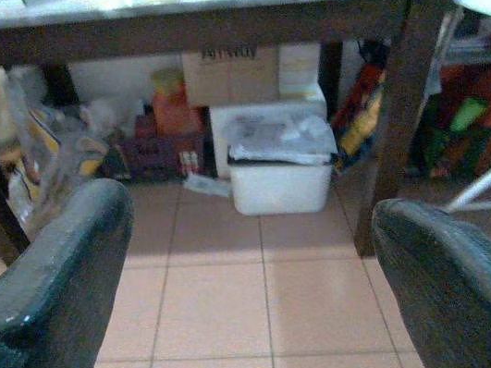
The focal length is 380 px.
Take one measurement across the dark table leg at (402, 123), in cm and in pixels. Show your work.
Physical size ~ 7.5 cm
Edges: (380, 117), (415, 127)
Apparent size = sqrt((415 - 380)**2 + (127 - 117)**2) = 36 px
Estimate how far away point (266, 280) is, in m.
1.027
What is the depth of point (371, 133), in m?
1.147
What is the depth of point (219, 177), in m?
1.392
